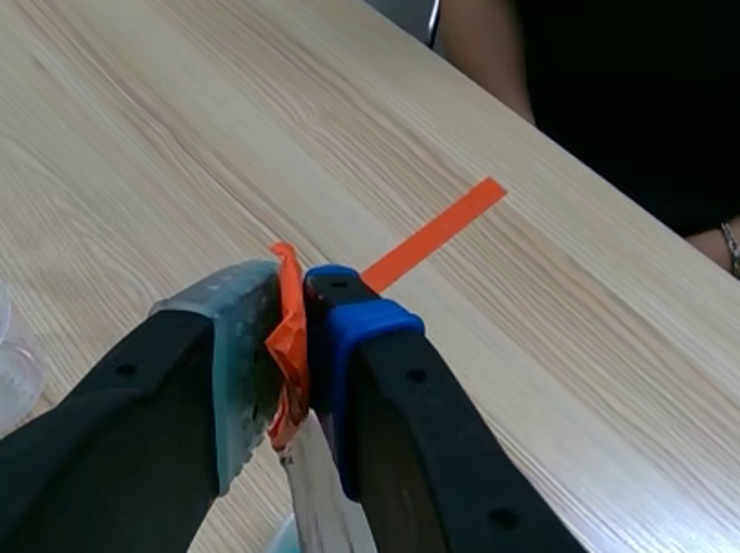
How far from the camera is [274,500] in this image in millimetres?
423

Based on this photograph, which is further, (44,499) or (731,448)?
(731,448)

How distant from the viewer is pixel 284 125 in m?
0.569

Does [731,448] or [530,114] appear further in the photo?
[530,114]

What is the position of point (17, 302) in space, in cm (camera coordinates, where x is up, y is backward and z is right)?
(-1.8, -48.6, -24.2)

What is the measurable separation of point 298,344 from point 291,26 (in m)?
0.562

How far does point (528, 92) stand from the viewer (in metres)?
0.708

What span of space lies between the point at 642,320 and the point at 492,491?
1.474ft

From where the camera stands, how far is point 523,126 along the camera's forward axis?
56.9cm

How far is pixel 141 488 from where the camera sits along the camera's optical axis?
0.084 metres

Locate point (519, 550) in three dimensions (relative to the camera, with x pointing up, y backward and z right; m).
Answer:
(-0.024, -0.062, 0.013)

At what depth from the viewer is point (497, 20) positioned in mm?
696

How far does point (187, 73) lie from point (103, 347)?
0.252 meters

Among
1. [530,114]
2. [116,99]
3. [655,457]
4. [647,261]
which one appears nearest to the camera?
[655,457]

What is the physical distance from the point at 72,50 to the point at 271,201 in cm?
24.4

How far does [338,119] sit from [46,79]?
25.0 cm

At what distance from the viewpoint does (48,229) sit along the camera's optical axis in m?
0.517

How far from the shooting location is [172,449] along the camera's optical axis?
0.092 m

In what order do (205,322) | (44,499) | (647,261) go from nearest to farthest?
(44,499)
(205,322)
(647,261)

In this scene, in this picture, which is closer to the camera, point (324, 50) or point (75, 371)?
point (75, 371)

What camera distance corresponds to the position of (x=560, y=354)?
1.548 ft

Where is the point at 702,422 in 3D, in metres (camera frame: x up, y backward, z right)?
(-0.092, -0.450, 0.209)

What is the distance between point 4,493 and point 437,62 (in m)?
0.582
